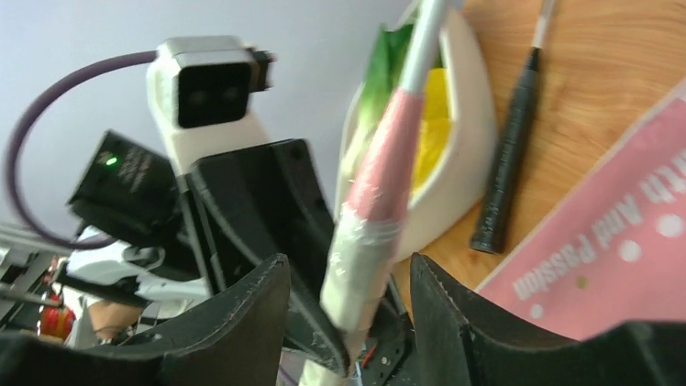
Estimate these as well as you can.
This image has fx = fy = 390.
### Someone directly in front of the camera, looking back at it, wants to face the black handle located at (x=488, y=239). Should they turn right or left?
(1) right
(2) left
(2)

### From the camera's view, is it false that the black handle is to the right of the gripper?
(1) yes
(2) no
(2)

